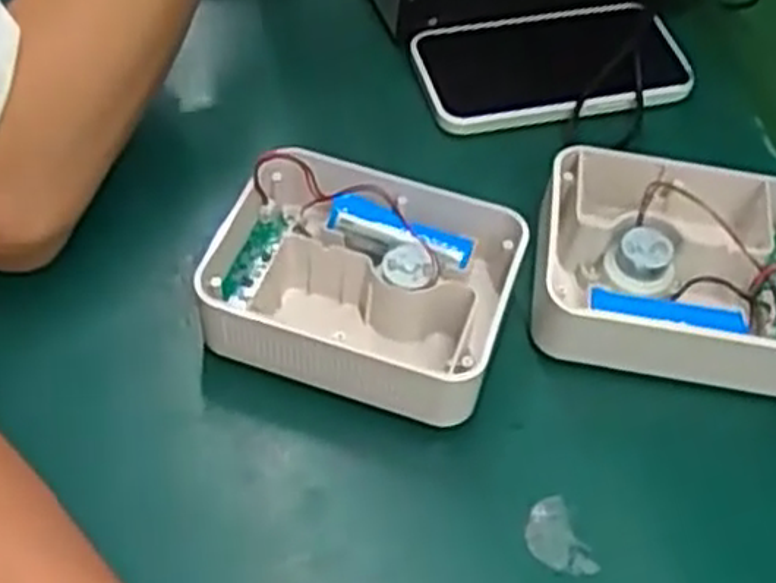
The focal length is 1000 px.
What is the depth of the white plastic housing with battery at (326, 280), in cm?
44.7
